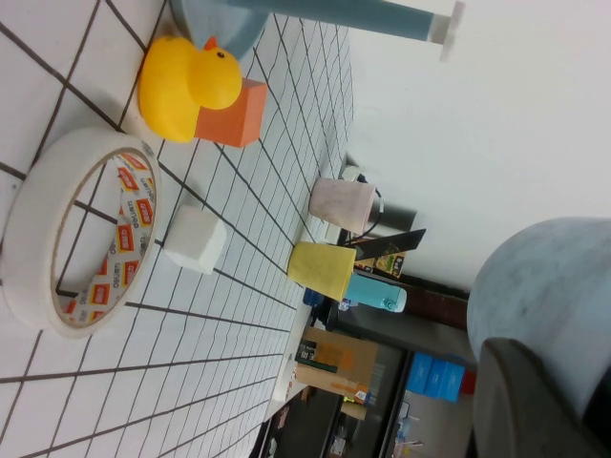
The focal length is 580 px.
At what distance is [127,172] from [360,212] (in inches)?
22.12

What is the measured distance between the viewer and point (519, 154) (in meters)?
1.027

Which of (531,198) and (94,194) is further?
(531,198)

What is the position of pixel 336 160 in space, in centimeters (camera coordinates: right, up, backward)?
(4.9, 13.0, -100.7)

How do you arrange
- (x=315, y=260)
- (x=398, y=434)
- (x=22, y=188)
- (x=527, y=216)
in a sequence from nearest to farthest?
(x=22, y=188) → (x=315, y=260) → (x=527, y=216) → (x=398, y=434)

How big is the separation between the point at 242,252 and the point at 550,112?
1.789 ft

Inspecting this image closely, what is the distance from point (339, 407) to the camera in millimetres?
2318

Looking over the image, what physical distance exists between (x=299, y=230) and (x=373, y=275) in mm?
1328

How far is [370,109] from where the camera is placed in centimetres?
103.8

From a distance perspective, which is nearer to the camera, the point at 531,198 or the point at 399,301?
the point at 531,198

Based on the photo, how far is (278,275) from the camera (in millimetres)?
776

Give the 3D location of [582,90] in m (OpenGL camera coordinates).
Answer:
(0.360, 0.191, -0.770)

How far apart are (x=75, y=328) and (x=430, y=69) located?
70.8 cm

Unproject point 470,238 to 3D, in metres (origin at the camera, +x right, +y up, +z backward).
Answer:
(0.465, -0.007, -1.675)

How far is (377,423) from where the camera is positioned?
238.3 cm

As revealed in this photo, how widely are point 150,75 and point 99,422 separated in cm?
20.2

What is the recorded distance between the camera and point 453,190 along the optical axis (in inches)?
52.01

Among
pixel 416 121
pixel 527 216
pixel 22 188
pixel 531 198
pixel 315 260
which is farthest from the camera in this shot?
pixel 527 216

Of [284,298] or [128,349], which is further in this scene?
[284,298]

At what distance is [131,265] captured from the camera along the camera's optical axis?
0.972 ft

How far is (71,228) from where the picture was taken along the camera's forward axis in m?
0.261

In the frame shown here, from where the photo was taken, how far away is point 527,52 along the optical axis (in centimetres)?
72.6

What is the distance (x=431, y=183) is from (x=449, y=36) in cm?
101.5
